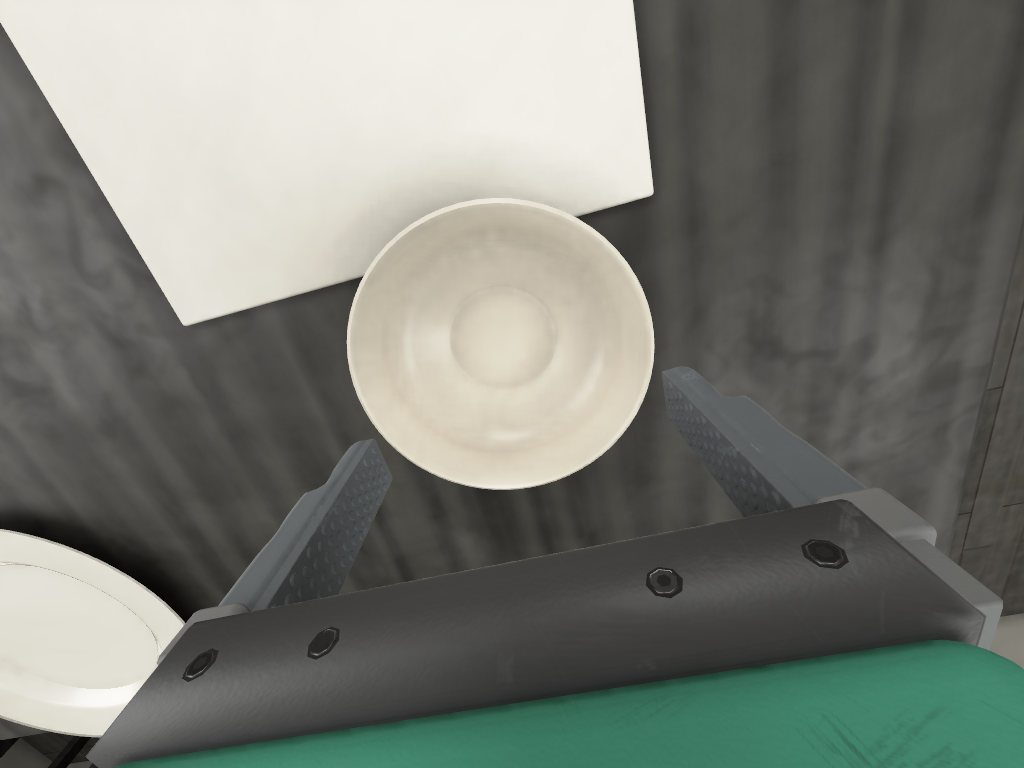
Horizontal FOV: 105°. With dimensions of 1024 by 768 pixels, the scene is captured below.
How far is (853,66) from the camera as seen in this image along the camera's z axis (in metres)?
0.187

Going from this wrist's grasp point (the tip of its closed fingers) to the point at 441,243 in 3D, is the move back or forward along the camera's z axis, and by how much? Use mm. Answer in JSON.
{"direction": "forward", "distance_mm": 41}

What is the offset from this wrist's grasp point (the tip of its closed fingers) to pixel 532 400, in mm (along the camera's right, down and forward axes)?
(10, -7, 92)

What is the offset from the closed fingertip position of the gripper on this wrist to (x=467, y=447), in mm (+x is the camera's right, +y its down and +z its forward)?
(-30, 21, 85)

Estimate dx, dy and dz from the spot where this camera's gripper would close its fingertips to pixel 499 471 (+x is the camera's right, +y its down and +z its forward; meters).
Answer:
(-0.010, 0.034, 0.076)

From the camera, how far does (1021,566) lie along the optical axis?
134.0cm

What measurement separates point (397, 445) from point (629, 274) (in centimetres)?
14.5

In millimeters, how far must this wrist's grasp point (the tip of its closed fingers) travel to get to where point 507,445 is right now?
92

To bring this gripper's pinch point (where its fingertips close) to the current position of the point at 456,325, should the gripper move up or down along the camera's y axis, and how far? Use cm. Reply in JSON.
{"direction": "up", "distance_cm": 5.1}

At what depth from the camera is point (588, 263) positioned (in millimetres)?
195

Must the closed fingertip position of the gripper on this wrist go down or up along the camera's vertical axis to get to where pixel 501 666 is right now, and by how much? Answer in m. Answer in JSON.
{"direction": "down", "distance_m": 0.018}

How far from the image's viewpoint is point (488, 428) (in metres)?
0.245

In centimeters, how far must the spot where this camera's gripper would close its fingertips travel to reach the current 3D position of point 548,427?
9.2

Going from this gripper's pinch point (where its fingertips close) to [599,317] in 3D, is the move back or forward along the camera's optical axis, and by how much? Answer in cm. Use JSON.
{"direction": "forward", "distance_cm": 6.4}

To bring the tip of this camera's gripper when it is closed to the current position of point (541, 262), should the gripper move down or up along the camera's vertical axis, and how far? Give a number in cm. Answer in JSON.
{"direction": "up", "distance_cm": 8.1}

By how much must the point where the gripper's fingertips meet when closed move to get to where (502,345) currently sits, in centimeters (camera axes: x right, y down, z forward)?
(-0.8, -4.0, 8.3)

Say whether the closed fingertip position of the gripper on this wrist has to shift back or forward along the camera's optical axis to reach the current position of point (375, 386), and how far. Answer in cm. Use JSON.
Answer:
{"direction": "forward", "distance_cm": 5.6}

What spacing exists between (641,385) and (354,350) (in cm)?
14.3

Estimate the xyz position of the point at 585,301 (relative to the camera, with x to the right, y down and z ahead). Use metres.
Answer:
(0.040, -0.045, 0.215)

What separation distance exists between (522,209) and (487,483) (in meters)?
0.142
